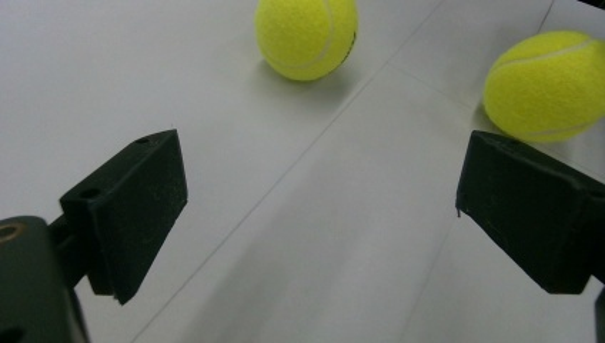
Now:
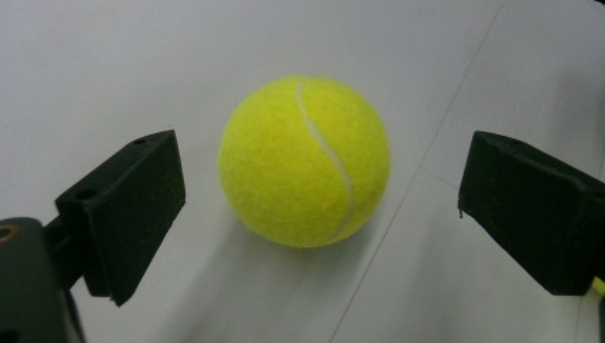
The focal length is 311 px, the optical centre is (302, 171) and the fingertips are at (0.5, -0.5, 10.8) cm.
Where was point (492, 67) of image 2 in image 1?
[449, 15]
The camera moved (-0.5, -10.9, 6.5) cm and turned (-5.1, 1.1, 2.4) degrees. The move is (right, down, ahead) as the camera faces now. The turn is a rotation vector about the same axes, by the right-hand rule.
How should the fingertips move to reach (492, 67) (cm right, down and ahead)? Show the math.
Match in image 1: (449, 15)
Lens distortion: small
Corrected for the turn = (449, 15) rotated by (5.1, -1.1, -2.4) degrees = (442, -26)
Disparity in y = -26 - 67 = -93 px
Pixels from centre = -26 - 171 = -197 px
Depth = (focal length * move down - pixels from centre * move ahead) / disparity = (311 * (-10.9) - (-197) * 6.5) / (-93) = (-3389.9 - (-1280.5)) / (-93) = -2109.4 / (-93) = 22.7 cm
Right of the camera ~ 14.1 cm
Down from the camera ~ -7.7 cm
From the fingertips = (right, down, depth) - fingertips = (14.1, -7.7, 22.7) - (0.5, -0.5, 10.8) = (13.6, -7.2, 11.9) cm
Would closing now pinch that exact spot? no
